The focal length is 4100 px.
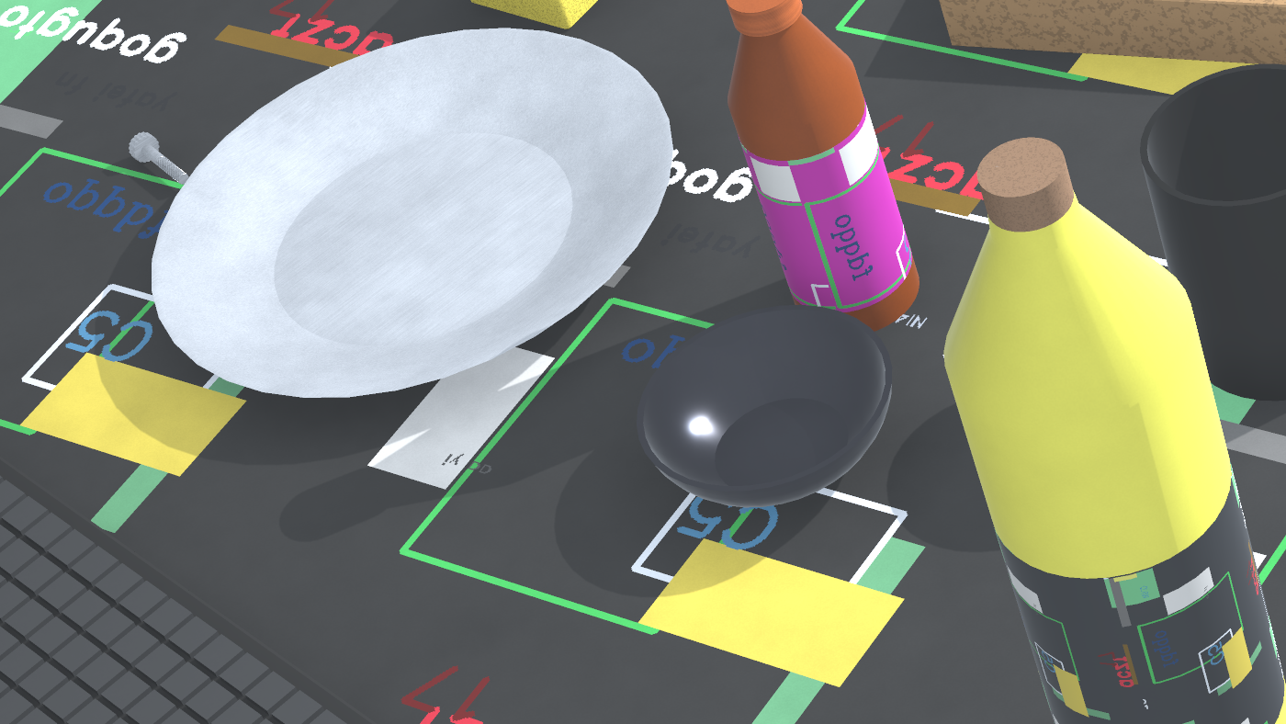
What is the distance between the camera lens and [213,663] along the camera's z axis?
1746 millimetres

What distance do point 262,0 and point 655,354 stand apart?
0.396 m

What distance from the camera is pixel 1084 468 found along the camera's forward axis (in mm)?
1411

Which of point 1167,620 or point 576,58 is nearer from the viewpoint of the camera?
point 1167,620

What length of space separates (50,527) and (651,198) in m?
0.312

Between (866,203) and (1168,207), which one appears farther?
(866,203)

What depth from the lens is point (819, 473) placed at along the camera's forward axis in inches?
67.23

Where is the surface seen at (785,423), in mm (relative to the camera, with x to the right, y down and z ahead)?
(62, 26, 1777)

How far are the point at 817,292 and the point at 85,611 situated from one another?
0.349 metres

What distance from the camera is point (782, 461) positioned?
176.0 centimetres

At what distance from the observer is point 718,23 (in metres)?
2.005

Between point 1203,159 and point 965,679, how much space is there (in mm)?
250

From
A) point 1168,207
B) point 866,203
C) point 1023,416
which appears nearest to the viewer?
point 1023,416

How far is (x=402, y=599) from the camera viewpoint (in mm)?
1768

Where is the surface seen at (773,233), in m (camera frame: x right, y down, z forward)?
(0.057, -0.056, 1.791)

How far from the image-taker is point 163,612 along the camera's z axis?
177.8 cm

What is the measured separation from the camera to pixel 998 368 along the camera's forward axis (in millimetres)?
1403

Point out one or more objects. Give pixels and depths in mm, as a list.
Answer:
- bottle [1106,465]: 1411 mm
- bolt [150,152]: 2038 mm
